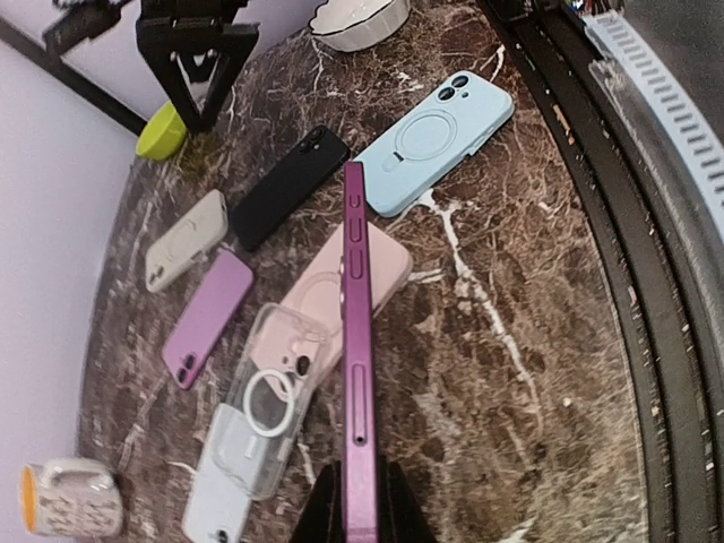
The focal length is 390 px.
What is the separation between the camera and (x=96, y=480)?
343mm

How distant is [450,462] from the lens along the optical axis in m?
0.219

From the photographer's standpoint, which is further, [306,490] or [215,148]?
[215,148]

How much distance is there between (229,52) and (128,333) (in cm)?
42.7

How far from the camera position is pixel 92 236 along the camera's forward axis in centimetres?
63.2

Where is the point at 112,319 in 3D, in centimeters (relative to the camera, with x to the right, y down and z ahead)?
(-36.7, 7.2, 51.3)

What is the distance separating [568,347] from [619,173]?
0.425 feet

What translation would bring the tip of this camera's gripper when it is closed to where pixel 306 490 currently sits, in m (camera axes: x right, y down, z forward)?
(-0.038, 0.110, 0.167)

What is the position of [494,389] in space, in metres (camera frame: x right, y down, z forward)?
(0.088, 0.073, 0.223)

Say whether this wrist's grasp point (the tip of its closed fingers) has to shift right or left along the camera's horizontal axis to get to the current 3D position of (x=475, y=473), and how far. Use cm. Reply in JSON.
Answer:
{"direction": "right", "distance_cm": 7.3}

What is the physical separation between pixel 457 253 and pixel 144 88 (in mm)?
785

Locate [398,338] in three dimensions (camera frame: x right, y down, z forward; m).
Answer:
(0.032, 0.047, 0.270)

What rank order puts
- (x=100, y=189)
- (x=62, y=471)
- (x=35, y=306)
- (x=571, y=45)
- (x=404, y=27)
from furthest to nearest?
(x=100, y=189), (x=35, y=306), (x=404, y=27), (x=62, y=471), (x=571, y=45)

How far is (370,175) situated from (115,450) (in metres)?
0.457

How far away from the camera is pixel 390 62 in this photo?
1.278 ft

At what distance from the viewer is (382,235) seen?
0.962ft

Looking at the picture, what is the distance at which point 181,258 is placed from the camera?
435mm

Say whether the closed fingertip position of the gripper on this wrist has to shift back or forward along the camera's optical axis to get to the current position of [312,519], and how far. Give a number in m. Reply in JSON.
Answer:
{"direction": "back", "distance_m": 0.027}

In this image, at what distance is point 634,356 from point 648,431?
0.046 m

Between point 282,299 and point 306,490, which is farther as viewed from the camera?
point 282,299

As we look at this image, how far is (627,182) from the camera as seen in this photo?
0.218 metres

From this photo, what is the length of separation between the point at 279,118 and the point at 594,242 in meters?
0.386

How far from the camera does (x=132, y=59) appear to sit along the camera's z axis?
24.58 inches

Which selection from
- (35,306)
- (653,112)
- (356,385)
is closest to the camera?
(356,385)

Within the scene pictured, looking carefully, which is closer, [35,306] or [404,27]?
[404,27]

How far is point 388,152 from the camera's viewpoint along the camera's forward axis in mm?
322

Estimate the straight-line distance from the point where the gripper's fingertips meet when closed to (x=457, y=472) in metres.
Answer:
0.154
